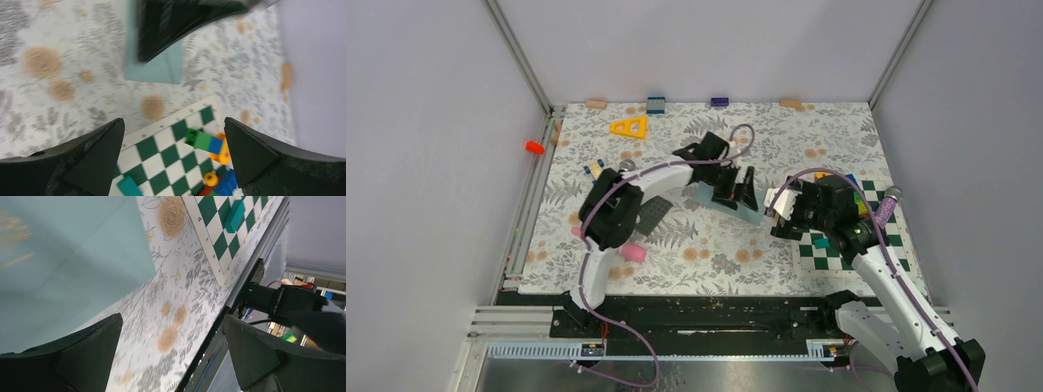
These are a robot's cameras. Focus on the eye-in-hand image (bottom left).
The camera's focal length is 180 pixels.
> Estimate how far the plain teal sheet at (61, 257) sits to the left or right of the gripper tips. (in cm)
9 centimetres to the left
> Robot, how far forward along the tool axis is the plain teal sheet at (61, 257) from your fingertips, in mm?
about 30 millimetres
